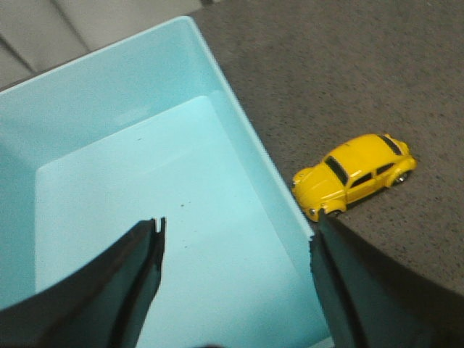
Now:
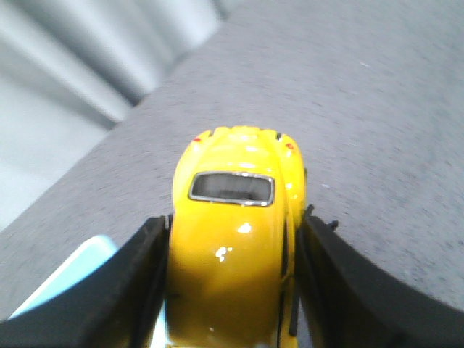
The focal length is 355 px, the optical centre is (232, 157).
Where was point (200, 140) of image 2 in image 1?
moved
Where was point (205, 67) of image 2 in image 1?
out of view
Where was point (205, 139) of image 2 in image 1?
moved
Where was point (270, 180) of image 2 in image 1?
moved
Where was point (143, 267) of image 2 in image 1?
on the gripper
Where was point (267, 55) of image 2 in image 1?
out of view
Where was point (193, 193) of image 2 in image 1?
moved
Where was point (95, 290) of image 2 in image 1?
on the gripper
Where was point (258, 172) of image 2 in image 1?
moved
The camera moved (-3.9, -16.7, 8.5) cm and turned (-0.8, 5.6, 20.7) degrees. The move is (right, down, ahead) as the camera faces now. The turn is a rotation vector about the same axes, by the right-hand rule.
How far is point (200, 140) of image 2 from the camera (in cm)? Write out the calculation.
In image 1: it moved, so can't triangulate
Depth by eye ≈ 12.6 cm
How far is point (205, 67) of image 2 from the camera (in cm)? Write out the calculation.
In image 1: out of view, so can't triangulate
Depth by eye ≈ 45.4 cm
